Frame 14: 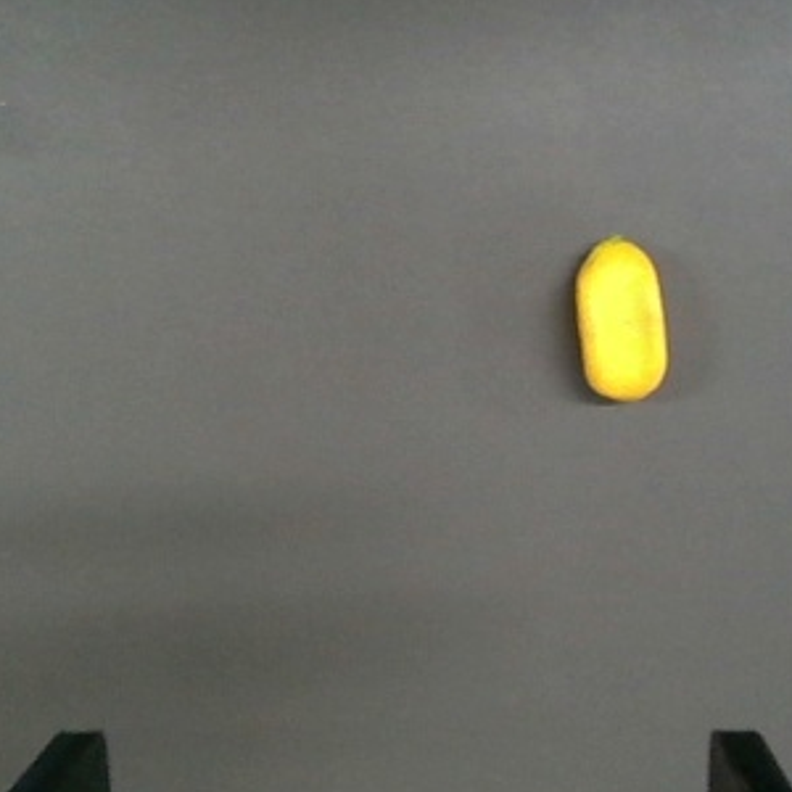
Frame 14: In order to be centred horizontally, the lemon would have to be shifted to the left.
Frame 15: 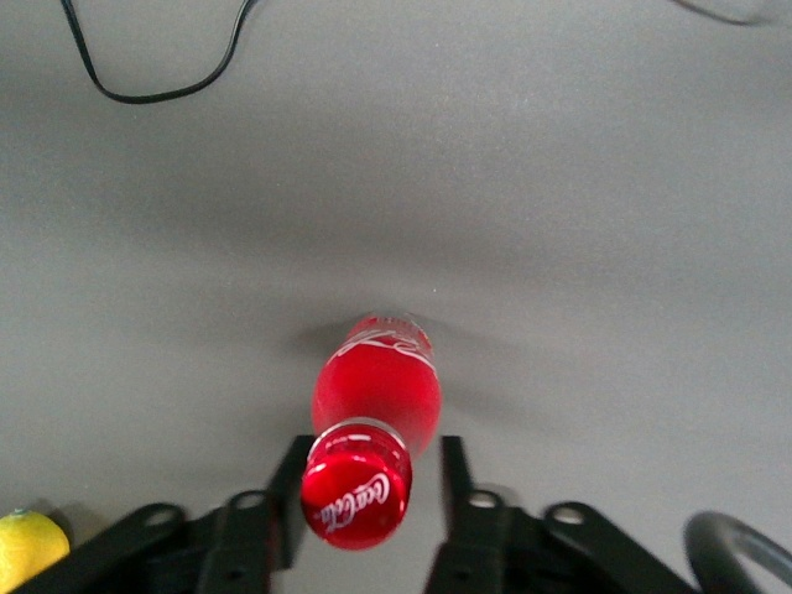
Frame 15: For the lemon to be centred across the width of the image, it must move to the right.
